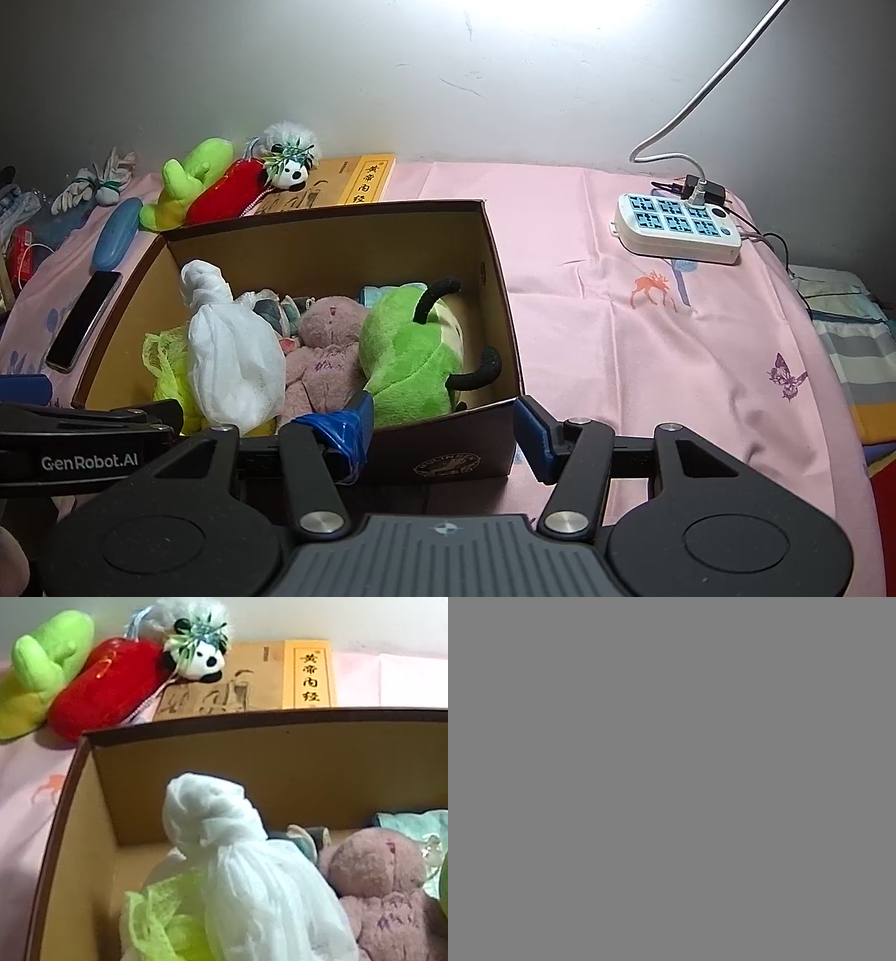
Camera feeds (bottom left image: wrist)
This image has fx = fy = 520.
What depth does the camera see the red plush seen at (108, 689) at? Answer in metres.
Its depth is about 0.518 metres.

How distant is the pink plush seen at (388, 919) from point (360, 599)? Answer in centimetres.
It's about 42.7 centimetres.

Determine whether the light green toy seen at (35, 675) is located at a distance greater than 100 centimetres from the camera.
no

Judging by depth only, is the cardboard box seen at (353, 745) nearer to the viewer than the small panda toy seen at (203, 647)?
yes

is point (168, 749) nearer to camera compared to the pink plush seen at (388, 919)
no

